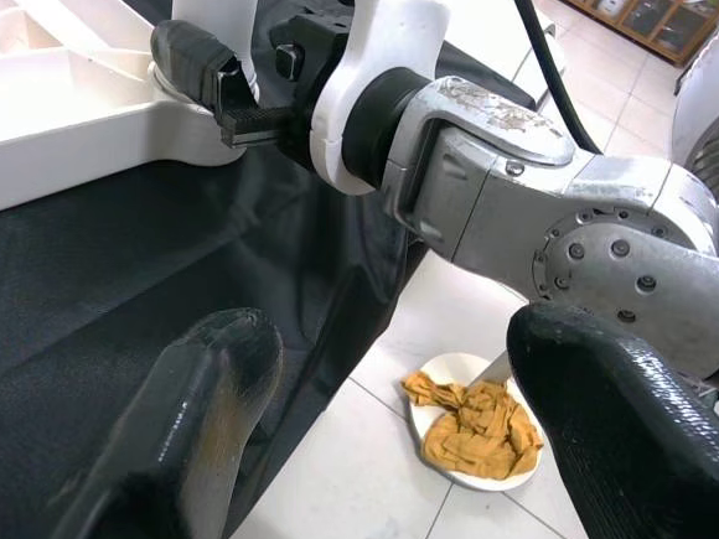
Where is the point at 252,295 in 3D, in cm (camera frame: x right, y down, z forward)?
(-5.2, 1.4, 25.4)

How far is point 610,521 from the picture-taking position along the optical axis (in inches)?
2.70

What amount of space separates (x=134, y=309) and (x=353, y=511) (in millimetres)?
737

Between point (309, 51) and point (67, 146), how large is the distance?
110mm

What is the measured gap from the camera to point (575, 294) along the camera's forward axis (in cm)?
16.2

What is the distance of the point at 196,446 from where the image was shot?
6.2cm

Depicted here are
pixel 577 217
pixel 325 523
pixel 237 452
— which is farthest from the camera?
pixel 325 523

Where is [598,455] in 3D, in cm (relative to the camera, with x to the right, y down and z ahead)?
(3.3, 2.6, 7.2)

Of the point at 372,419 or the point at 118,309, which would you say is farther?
the point at 372,419

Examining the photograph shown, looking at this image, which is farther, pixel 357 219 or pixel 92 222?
pixel 357 219

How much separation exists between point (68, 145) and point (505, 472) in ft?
2.906

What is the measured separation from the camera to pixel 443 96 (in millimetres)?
181

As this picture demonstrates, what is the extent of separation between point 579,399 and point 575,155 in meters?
0.116

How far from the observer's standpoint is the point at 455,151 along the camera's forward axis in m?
0.175

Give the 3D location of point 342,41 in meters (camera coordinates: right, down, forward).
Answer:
(-0.006, -0.085, 0.193)

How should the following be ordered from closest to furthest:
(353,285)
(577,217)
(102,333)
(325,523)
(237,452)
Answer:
(237,452), (577,217), (102,333), (353,285), (325,523)

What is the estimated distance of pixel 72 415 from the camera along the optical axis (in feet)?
0.592

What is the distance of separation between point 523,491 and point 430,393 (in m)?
0.237

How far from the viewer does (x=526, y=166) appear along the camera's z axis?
16.6 centimetres

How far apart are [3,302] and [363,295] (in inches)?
6.75

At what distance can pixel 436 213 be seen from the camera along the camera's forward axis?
0.188 metres

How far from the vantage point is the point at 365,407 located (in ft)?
3.035

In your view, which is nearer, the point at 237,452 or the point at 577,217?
the point at 237,452
